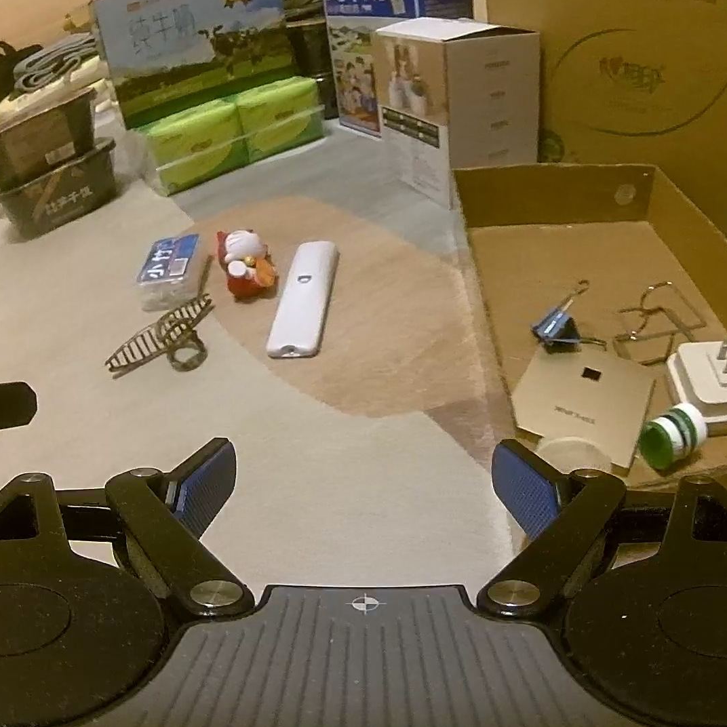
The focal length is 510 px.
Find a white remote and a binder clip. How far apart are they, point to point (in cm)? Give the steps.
White remote: pixel (303, 299), depth ≈ 40.2 cm
Binder clip: pixel (559, 326), depth ≈ 32.1 cm
Difference in the image plane ≈ 17.9 cm
Depth difference = 40.2 - 32.1 = 8.1 cm
Straight-line distance = √(difference in the image plane² + depth difference²) = √(17.9² + 8.1²) = 19.6 cm
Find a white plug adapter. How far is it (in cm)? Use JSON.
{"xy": [715, 382], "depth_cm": 26.2}
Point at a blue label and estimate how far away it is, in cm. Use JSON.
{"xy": [169, 272], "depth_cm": 42.6}
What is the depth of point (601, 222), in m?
0.461
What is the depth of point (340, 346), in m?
0.373
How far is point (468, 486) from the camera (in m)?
0.273
